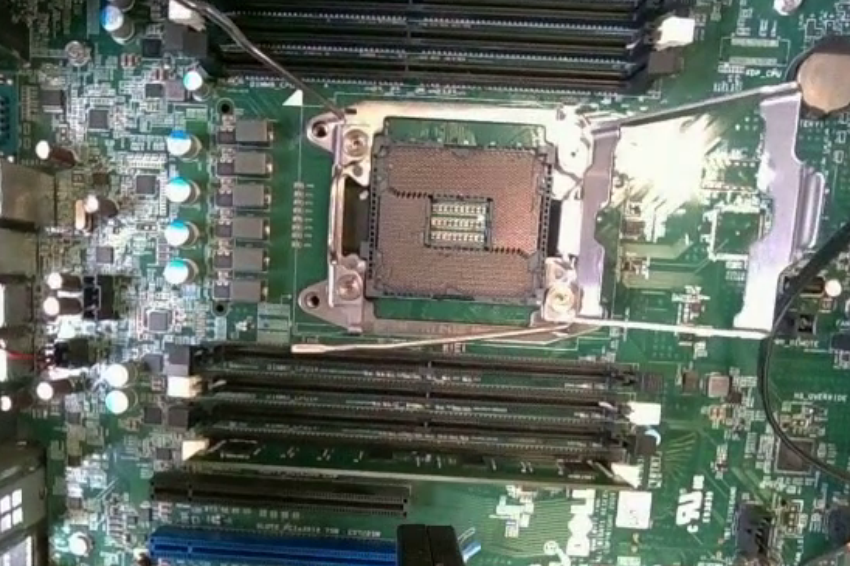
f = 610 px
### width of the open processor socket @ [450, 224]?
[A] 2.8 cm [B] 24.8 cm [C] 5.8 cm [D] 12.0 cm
C

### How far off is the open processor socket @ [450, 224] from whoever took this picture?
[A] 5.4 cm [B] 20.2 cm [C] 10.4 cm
B

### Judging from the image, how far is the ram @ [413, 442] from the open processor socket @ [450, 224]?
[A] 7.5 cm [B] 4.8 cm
A

